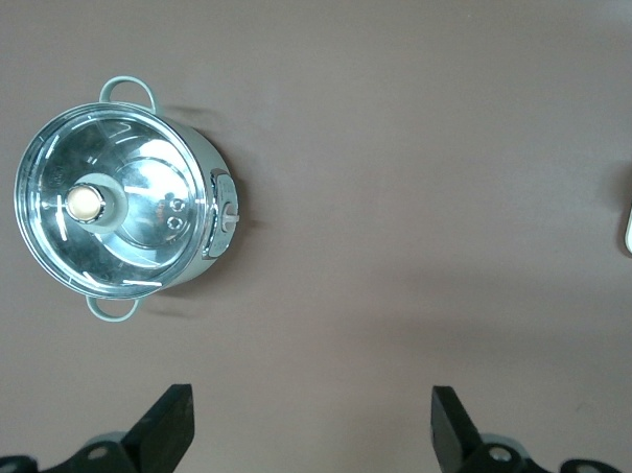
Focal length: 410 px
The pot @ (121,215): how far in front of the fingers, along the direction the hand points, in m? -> 0.312m
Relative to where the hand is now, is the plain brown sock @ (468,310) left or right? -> Not visible
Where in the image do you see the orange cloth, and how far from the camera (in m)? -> Not visible
